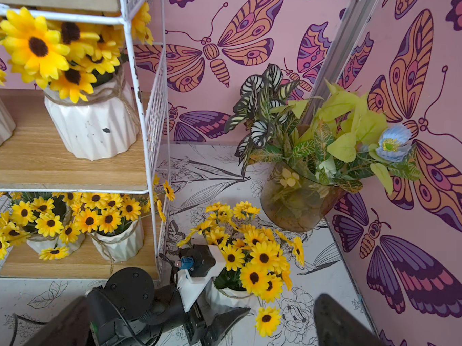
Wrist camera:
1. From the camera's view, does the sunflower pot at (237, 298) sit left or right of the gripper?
right
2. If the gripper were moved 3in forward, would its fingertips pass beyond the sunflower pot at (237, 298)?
Nope.
